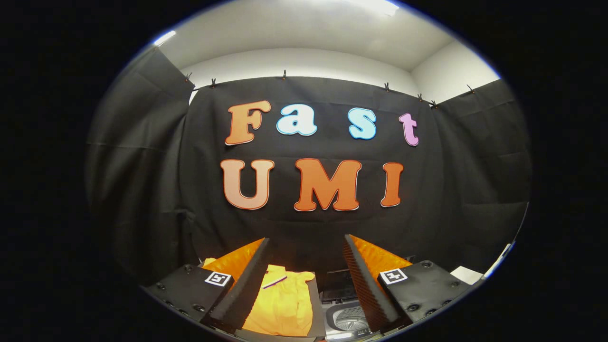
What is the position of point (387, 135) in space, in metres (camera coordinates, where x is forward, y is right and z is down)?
(0.923, 0.548, -0.305)

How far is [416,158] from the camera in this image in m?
0.943

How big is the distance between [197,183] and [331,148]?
855 millimetres

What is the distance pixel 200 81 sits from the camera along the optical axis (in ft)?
2.614

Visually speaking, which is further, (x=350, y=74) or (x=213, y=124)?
(x=350, y=74)

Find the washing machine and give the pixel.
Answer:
[349, 320]

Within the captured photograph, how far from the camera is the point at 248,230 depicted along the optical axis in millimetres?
788

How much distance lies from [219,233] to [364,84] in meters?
1.628

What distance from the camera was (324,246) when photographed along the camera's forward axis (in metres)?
0.819

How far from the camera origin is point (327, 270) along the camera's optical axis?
0.799 m

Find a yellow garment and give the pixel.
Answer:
(282, 299)

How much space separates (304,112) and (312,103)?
0.100m

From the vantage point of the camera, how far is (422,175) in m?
0.937

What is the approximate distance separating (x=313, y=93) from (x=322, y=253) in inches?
46.49

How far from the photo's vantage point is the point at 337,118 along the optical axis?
89.3cm

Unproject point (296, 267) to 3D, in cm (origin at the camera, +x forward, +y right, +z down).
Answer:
(78.5, -7.4, 67.2)

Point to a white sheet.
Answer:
(465, 274)

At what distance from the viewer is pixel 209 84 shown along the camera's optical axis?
807mm

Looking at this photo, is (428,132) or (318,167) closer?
(318,167)
